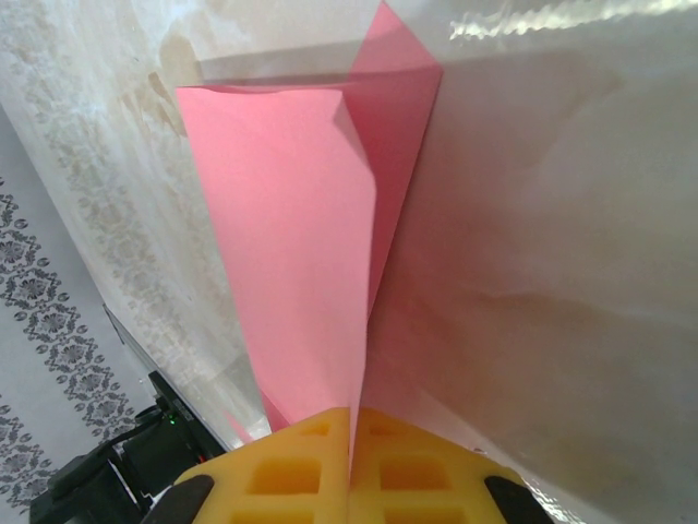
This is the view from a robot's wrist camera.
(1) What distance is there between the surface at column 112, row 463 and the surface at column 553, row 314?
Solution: 43.0 centimetres.
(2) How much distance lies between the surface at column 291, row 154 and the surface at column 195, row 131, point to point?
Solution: 4.9 centimetres.
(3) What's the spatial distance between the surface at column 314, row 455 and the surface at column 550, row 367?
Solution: 4.1 centimetres.
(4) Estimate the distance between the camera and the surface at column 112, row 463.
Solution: 37.8 centimetres.
